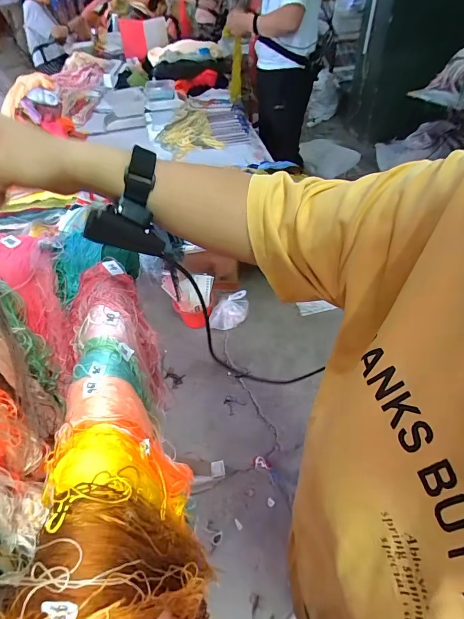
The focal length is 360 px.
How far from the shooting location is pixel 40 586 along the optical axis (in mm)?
271

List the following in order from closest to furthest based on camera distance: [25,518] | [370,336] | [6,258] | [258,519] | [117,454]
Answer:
[370,336], [117,454], [25,518], [6,258], [258,519]

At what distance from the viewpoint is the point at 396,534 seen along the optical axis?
0.724 ft

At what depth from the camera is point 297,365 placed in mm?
1707

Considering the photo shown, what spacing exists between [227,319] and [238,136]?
112.7 centimetres

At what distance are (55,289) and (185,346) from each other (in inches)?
58.57

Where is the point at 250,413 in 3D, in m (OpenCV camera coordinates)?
(0.079, 0.445, 1.523)

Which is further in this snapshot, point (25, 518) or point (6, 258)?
point (6, 258)

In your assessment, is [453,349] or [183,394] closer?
[453,349]

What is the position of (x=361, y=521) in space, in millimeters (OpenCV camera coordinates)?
(87, 143, 242)

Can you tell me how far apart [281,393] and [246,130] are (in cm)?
161.4

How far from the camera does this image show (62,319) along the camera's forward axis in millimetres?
555

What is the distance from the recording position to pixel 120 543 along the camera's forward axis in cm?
30.1

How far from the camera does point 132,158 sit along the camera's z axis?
0.345 m

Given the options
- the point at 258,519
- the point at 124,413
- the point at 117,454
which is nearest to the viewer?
the point at 117,454

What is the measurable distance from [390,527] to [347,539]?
0.040 metres

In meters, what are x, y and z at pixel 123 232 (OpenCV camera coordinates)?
(-0.099, -0.070, 0.326)

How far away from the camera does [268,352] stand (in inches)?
69.13

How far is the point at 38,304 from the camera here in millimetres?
530

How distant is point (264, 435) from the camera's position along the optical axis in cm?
144.0

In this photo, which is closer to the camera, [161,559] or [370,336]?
[370,336]

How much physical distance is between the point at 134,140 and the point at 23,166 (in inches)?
100.26

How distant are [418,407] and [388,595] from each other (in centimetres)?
11.4
